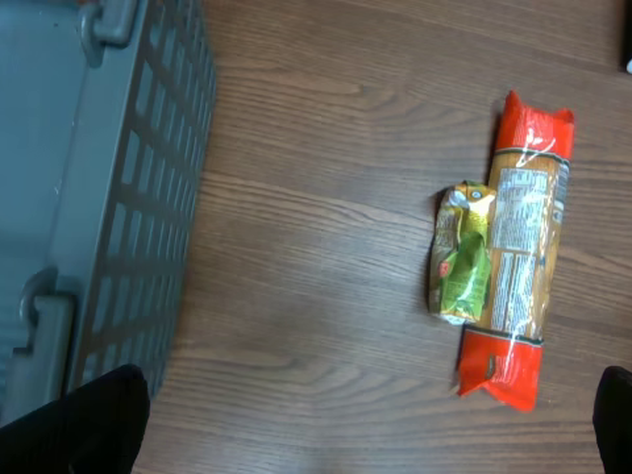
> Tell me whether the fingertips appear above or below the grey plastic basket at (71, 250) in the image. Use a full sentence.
The fingertips appear below the grey plastic basket at (71, 250) in the image.
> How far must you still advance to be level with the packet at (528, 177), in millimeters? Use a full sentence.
Ignoring sideways offset, the packet at (528, 177) is ahead of the fingertips along the tool axis by 329 mm.
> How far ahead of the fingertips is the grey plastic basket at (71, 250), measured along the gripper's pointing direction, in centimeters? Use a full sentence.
The gripper's remaining advance to be level with the grey plastic basket at (71, 250) is 8.5 cm.
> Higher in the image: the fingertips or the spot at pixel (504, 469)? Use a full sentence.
The fingertips are higher in the image.
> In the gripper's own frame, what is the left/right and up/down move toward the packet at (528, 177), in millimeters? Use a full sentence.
In the tool frame, pointing the fingers straight at the packet at (528, 177) calls for a shift of 158 mm right and 57 mm down.
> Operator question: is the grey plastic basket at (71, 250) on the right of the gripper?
no
